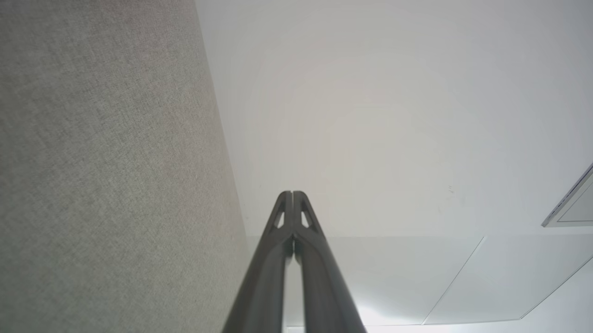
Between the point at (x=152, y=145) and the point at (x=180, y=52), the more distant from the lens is the point at (x=180, y=52).
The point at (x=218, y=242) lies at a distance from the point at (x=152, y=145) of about 19.5 cm.
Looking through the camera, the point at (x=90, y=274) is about 14.0 cm away.
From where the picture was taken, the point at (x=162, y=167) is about 21.1 cm away.
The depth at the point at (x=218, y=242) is 33.8 cm.
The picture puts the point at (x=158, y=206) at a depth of 20.4 cm.
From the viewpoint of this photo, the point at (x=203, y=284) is 28.9 cm away.
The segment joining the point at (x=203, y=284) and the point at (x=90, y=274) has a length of 17.4 cm.
